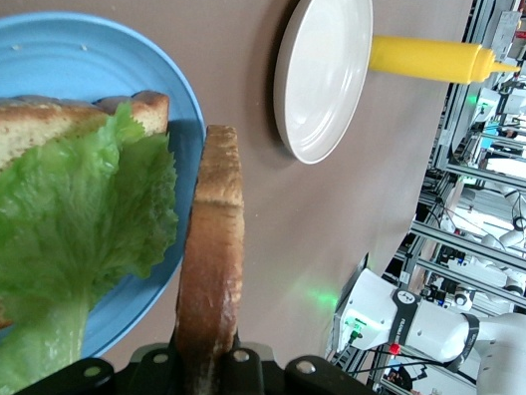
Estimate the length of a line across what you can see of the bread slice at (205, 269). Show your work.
Real size ≈ 1.7 cm
Opposite edges: (182, 267), (241, 274)
Size in the image = √((241 − 182)² + (274 − 267)²) = 59 px
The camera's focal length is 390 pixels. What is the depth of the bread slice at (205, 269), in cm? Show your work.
Depth = focal length × real size / size in the image = 390 × 1.7 / 59 = 11.2 cm
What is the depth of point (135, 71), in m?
0.22
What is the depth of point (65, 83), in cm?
19.2
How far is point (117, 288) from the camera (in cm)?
25.8
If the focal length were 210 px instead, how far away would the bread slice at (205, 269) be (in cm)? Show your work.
Depth = focal length × real size / size in the image = 210 × 1.7 / 59 = 6.1 cm
